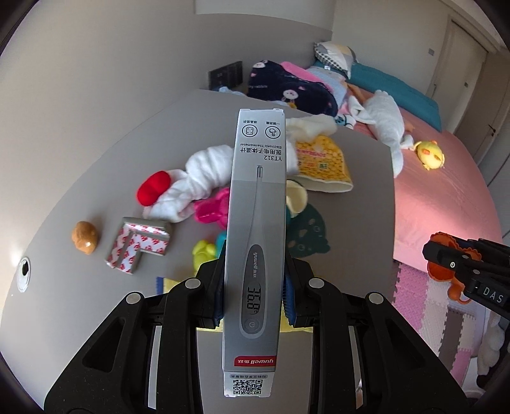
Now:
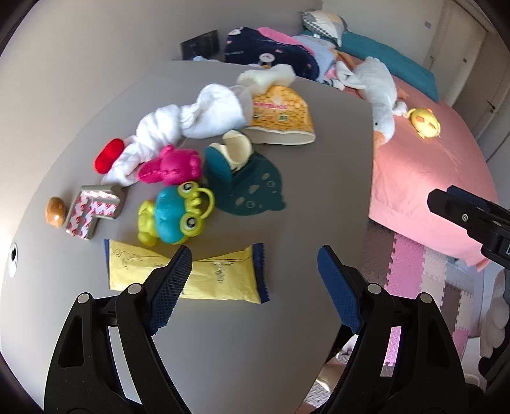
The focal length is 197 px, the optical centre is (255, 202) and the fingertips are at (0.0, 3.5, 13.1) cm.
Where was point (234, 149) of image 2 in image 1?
[296, 200]
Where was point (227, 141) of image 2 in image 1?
[289, 192]
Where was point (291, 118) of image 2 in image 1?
[330, 167]
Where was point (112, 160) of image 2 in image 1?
[158, 193]
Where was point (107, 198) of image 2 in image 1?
[155, 234]
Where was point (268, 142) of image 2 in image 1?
[311, 189]
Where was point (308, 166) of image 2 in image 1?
[345, 212]
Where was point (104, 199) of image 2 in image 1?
[151, 234]
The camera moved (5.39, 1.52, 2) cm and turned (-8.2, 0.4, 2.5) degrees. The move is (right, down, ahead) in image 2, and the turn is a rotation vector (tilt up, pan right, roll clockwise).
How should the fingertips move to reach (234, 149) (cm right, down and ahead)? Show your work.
In image 1: (296, 200)
Lens distortion: small
Without the rotation = (296, 200) rotated by (8.2, -0.4, -2.5) degrees = (294, 170)
Disparity in x = 294 - 234 = 60 px
Pixels from centre = 294 - 255 = 39 px
Depth = (focal length × move right - pixels from centre × move ahead) / disparity = (197 × 5.39 - 39 × 2) / 60 = (1061.83 - 78) / 60 = 983.83 / 60 = 16.4 cm
Right of the camera ≈ -1.9 cm
Down from the camera ≈ -4.6 cm
Offset = (right, down, depth) - fingertips = (-1.9, -4.6, 16.4) - (0.0, 3.5, 13.1) = (-1.9, -8.1, 3.3) cm
If I closed now, would that point be between the fingertips? no
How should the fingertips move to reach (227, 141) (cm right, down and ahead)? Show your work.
In image 1: (289, 192)
Lens distortion: small
Without the rotation = (289, 192) rotated by (8.2, -0.4, -2.5) degrees = (287, 162)
Disparity in x = 287 - 227 = 60 px
Pixels from centre = 287 - 255 = 32 px
Depth = (focal length × move right - pixels from centre × move ahead) / disparity = (197 × 5.39 - 32 × 2) / 60 = (1061.83 - 64) / 60 = 997.83 / 60 = 16.6 cm
Right of the camera ≈ -2.5 cm
Down from the camera ≈ -5.3 cm
Offset = (right, down, depth) - fingertips = (-2.5, -5.3, 16.6) - (0.0, 3.5, 13.1) = (-2.5, -8.8, 3.5) cm
If I closed now, would that point be between the fingertips? no
